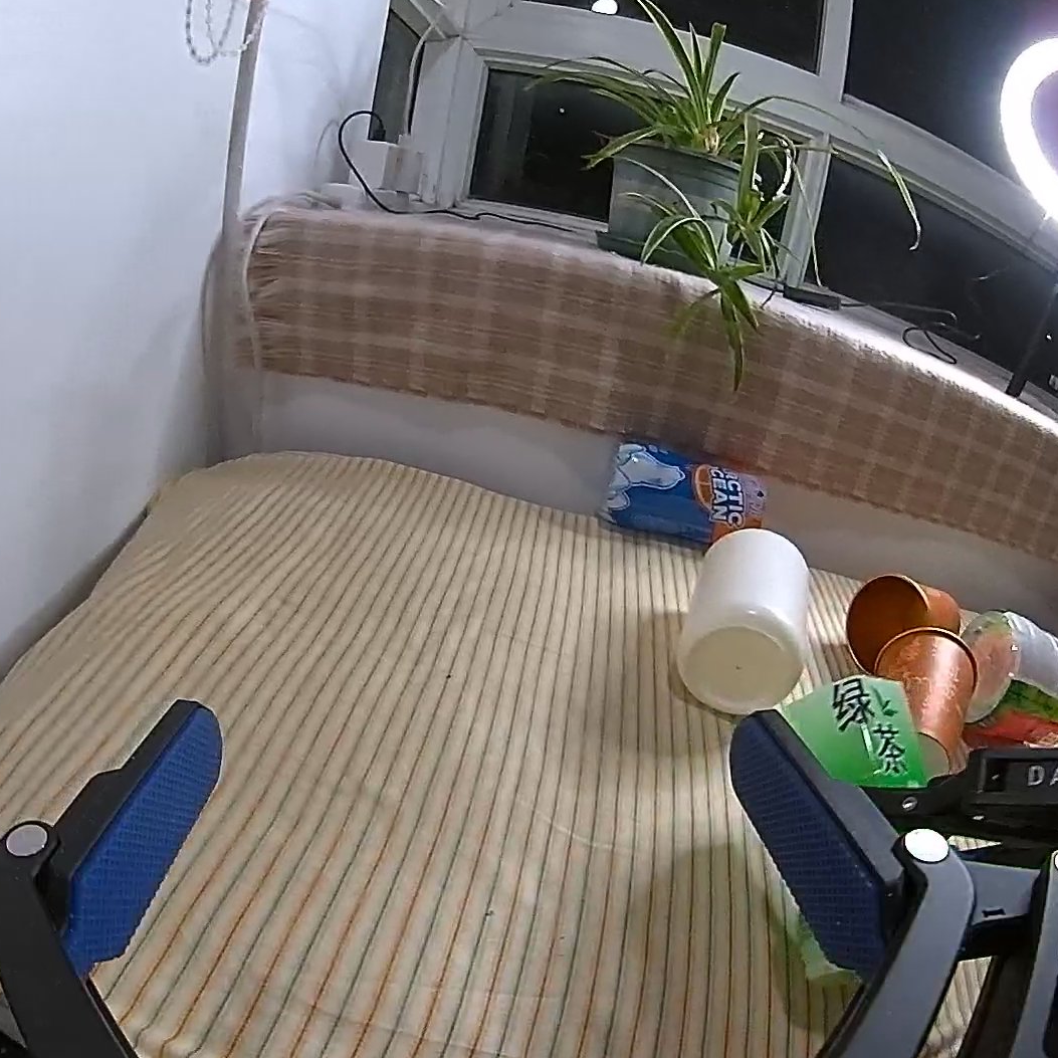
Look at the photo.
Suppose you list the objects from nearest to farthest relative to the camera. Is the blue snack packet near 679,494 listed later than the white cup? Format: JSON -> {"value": "yes"}
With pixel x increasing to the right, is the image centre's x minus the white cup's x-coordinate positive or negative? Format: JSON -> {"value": "negative"}
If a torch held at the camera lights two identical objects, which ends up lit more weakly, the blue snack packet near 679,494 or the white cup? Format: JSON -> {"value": "the blue snack packet"}
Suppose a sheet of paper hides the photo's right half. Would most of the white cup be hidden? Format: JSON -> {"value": "yes"}
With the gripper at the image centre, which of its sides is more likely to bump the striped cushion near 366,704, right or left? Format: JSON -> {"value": "left"}
